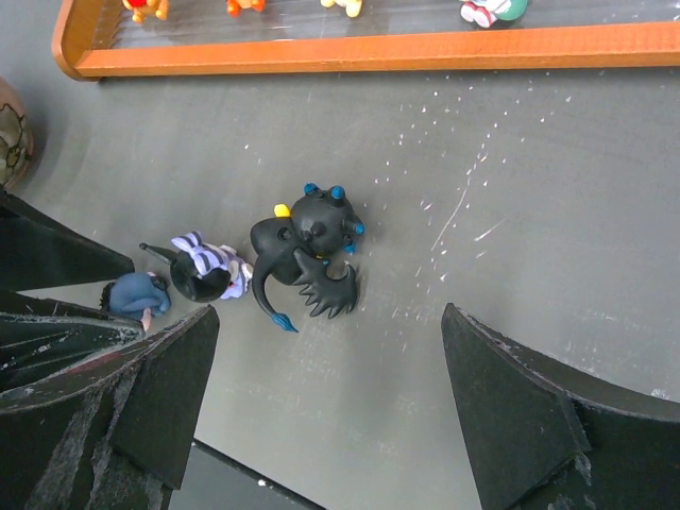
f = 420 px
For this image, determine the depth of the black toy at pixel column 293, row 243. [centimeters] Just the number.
22.6
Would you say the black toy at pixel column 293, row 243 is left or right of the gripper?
left
